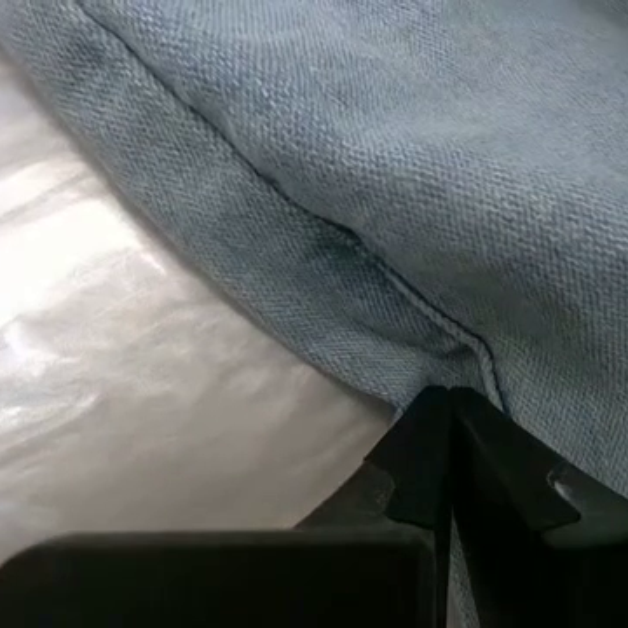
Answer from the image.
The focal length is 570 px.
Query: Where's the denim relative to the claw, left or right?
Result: Right.
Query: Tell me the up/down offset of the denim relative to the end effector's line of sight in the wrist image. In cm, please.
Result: 4.1 cm up.
